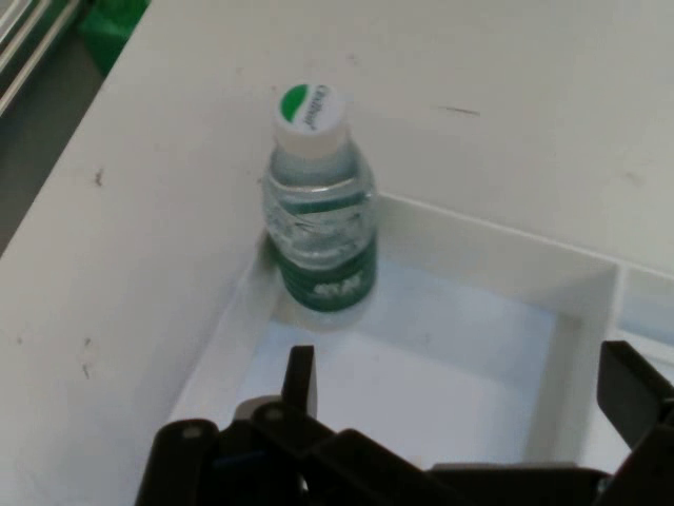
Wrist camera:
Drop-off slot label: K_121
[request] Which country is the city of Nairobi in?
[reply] Kenya
[request] Calculate the distance from the spot at pixel <132, 112> to the bottle @ <316, 211>. In centimetres, please. Round it. Number only.
[reply] 30
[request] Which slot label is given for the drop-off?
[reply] The drop-off slot label is K_121.
[request] For this image, is the spot at pixel <132, 112> less than 90 cm away from the camera? (Y/N)
[reply] Y.
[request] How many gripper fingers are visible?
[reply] There are two gripper fingers visible.
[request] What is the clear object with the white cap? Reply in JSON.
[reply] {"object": "water bottle"}
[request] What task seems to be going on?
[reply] Picking or placing an item
